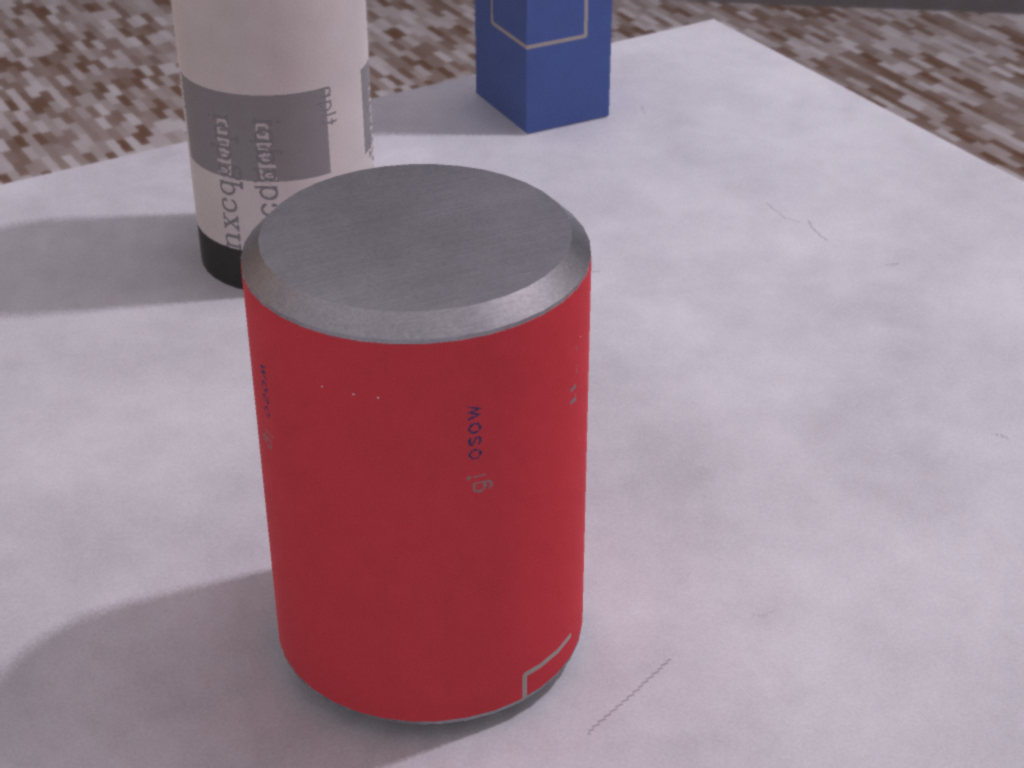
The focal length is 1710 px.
If I'm looking through this camera, how far away is the point at (587,509)?
Options: 460 mm | 650 mm
Answer: 460 mm
If I'm looking through this camera, how far away is the point at (355,453)?
Options: 587 mm | 347 mm | 206 mm
Answer: 347 mm
If I'm looking through this camera, how far away is the can located at (422,436)?
Options: 2826 mm | 343 mm | 693 mm | 1399 mm
Answer: 343 mm
If I'm looking through this camera, how far away is the point at (209,225)?
Options: 335 mm | 556 mm | 122 mm | 202 mm
Answer: 556 mm
If I'm looking through this camera, how far away is the point at (602,645)?
Options: 414 mm | 198 mm
Answer: 414 mm
If I'm looking through this camera, how far away is the point at (77,7)?
Options: 1553 mm | 3080 mm | 6107 mm | 783 mm
Answer: 3080 mm
How far is the point at (590,512) from me, looking through this camera?
Options: 459 mm | 237 mm | 123 mm | 886 mm
Answer: 459 mm
